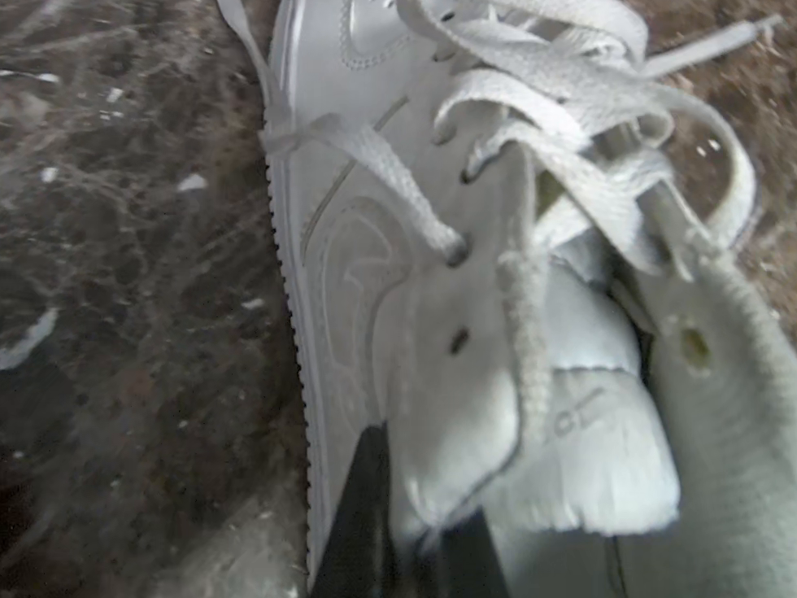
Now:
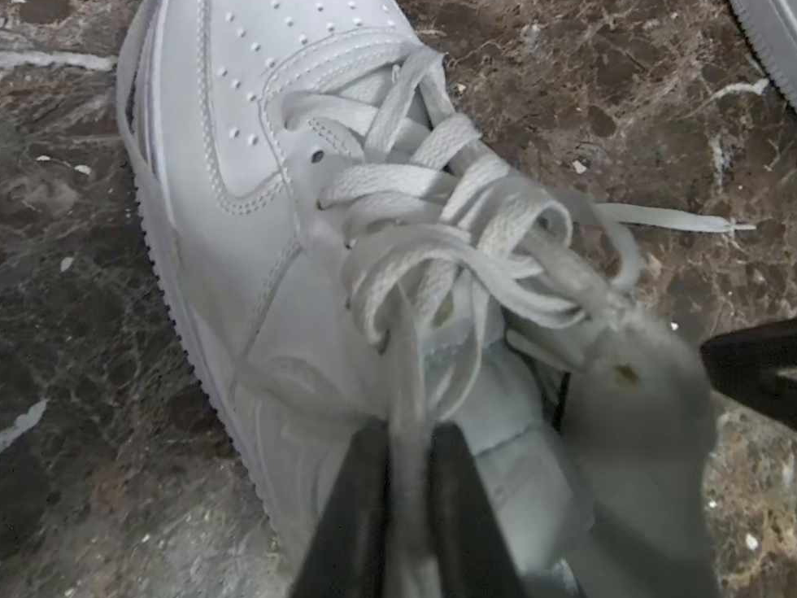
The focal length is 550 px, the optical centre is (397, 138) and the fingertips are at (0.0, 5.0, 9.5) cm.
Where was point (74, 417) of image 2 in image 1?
[87, 321]
